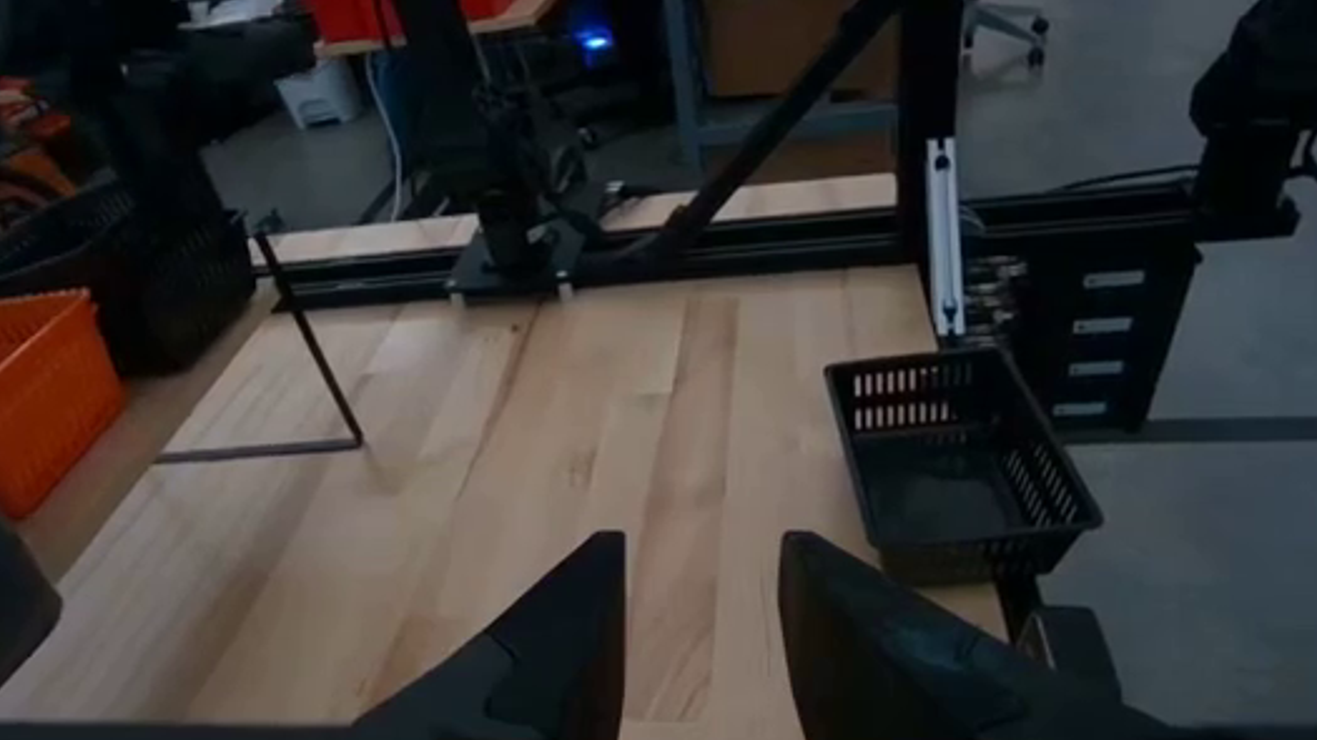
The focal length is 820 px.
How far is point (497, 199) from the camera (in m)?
0.737
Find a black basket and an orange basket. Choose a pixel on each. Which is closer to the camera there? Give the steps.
Black basket: pixel (979, 510), depth ≈ 49.6 cm
Orange basket: pixel (16, 372), depth ≈ 37.3 cm
Compare the depths: 37.3 < 49.6
Closer to the camera: orange basket
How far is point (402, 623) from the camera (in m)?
0.494
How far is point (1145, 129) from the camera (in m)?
2.758
